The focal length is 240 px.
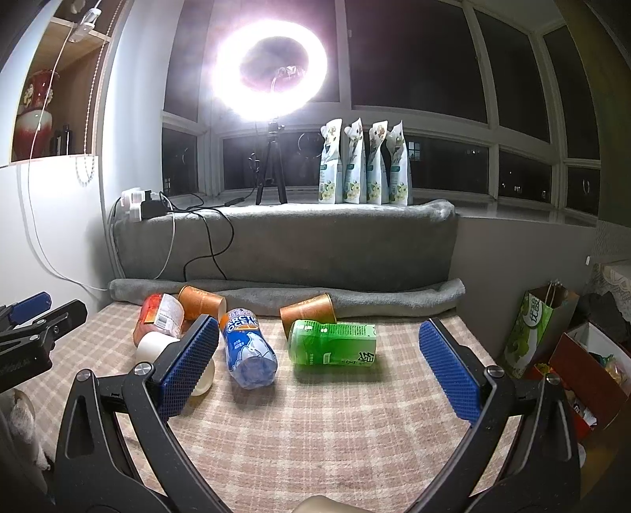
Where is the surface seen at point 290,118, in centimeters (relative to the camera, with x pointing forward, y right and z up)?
(111.2, -13.5, 67.0)

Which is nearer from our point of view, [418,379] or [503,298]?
[418,379]

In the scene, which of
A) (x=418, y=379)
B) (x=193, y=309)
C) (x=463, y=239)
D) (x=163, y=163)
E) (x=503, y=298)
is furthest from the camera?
(x=163, y=163)

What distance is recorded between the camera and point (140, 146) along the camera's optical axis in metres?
0.605

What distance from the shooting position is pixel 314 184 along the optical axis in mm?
1282

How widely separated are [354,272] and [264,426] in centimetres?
33.6

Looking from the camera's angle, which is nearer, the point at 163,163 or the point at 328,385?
the point at 328,385

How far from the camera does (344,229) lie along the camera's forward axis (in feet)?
1.519

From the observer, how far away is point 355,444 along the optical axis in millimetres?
196

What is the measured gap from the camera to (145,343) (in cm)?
25.0

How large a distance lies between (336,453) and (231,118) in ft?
4.524

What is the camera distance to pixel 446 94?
40.83 inches

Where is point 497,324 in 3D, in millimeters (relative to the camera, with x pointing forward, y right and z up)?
(517, 503, -208)

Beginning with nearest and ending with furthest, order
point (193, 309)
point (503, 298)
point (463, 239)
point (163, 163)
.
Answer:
1. point (193, 309)
2. point (463, 239)
3. point (503, 298)
4. point (163, 163)

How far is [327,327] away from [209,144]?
1.195 m

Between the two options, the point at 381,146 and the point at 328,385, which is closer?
the point at 328,385

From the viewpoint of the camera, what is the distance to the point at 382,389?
277 mm

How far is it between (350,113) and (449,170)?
632 mm

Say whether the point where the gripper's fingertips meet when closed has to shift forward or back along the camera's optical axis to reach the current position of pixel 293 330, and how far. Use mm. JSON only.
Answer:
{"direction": "forward", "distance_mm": 190}

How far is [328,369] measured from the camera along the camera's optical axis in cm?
32.3

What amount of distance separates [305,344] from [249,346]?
7.4 cm

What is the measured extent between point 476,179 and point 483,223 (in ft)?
3.237

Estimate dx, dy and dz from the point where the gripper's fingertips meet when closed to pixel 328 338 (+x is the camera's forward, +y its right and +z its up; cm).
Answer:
(18.1, 1.4, -8.3)

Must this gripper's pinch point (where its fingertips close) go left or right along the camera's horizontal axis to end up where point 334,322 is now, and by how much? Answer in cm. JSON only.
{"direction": "right", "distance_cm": 2.7}

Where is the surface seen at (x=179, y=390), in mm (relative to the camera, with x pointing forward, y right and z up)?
(69, -51, -53)

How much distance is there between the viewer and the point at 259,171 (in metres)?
0.526

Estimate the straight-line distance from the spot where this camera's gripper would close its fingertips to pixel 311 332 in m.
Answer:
0.202
